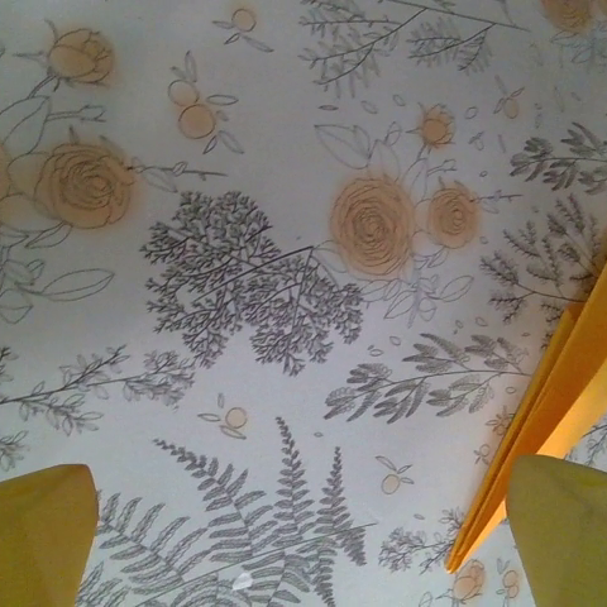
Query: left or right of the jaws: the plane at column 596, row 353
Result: I'd say right.
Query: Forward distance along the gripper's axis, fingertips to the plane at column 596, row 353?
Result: Roughly 12.7 cm.
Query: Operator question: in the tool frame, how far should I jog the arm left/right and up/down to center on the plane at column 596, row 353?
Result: It's 14.0 cm to the right and 4.8 cm down.
